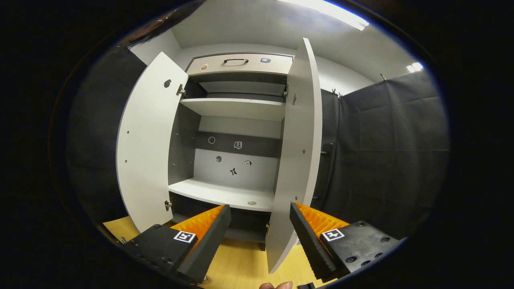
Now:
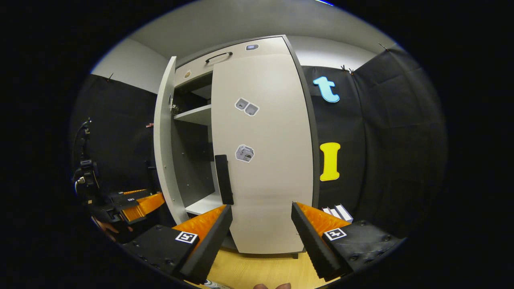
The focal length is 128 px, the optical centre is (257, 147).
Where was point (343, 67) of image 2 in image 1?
[333, 91]
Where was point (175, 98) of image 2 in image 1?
[186, 84]
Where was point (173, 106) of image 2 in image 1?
[183, 91]
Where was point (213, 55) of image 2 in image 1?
[231, 58]
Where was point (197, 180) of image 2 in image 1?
[182, 162]
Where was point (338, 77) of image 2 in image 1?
[326, 99]
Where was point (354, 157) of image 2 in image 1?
[322, 170]
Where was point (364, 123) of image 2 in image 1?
[337, 142]
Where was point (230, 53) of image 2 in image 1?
[247, 60]
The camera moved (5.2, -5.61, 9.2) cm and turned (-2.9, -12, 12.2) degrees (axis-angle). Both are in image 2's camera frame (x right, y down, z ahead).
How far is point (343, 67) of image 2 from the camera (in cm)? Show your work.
In image 1: (333, 91)
Lens distortion: too large to triangulate
Depth by eye: about 78.5 cm
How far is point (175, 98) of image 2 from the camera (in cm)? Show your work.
In image 1: (186, 84)
Lens distortion: too large to triangulate
Depth by eye: about 42.9 cm
